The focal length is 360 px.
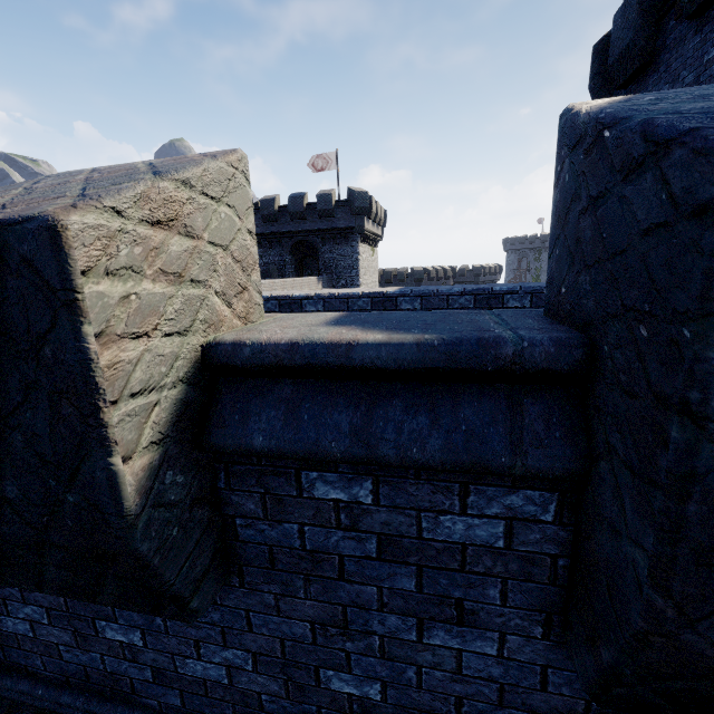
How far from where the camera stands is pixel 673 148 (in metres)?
0.86

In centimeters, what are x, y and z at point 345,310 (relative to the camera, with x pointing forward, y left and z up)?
(557, 18, 72)

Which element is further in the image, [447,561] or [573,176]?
[447,561]

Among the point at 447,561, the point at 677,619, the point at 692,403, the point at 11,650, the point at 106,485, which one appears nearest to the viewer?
the point at 692,403

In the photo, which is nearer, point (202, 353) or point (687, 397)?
point (687, 397)

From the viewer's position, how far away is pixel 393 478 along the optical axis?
1572 millimetres

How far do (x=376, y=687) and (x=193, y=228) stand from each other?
2498 millimetres

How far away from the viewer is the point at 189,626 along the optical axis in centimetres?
211

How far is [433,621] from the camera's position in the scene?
1709 millimetres

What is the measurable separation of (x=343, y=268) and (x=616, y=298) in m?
30.9

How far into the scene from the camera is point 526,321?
172 centimetres

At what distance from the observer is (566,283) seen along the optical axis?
1565mm

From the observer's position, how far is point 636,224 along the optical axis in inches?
39.7

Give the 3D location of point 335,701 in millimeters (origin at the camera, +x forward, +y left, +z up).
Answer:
(1985, 121, -1914)

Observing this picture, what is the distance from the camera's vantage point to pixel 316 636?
1.90 m

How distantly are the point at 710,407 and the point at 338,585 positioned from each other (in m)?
1.68

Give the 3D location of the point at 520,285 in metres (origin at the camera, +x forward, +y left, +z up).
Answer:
(5.18, -2.37, 1.04)

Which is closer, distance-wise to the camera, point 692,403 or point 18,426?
point 692,403

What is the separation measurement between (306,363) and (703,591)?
1.37 meters

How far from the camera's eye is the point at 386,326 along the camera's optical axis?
1.78 meters

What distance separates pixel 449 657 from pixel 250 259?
7.65ft

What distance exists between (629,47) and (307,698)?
13.8m

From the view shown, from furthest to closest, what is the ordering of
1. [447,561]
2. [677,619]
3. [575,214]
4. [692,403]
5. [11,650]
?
[11,650], [447,561], [575,214], [677,619], [692,403]
